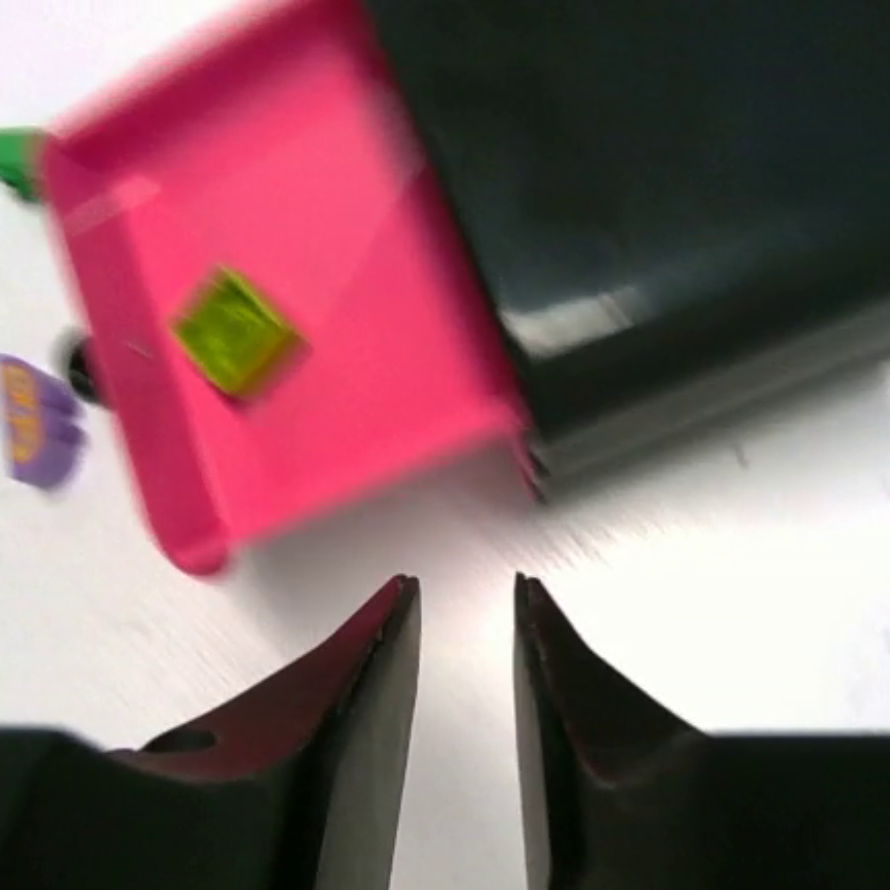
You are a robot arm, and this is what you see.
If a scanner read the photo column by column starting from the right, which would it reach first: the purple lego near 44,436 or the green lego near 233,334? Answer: the green lego
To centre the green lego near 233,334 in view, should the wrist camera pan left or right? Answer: left
